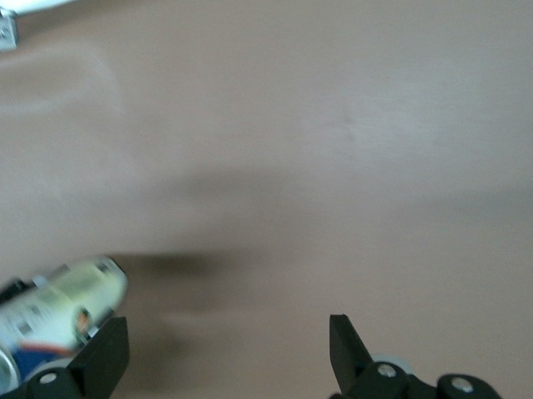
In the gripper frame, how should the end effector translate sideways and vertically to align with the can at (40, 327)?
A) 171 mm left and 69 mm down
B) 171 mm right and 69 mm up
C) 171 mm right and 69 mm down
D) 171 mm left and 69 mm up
A
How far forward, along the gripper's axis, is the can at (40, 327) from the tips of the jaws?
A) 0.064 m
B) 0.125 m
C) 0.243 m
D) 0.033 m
B
